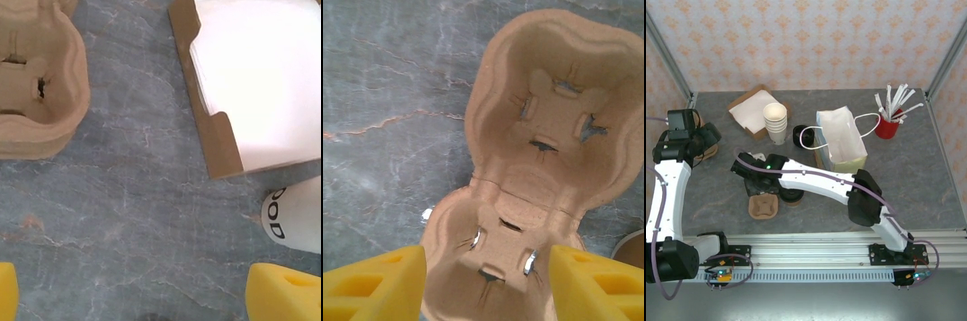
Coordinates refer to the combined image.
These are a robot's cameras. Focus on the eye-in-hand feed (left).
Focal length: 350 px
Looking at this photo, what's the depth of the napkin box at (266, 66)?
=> 405 mm.
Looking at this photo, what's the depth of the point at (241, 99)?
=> 379 mm.
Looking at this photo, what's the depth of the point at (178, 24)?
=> 386 mm.
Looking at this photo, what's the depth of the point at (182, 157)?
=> 376 mm.
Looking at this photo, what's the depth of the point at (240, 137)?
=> 368 mm.
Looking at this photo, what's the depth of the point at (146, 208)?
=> 349 mm.
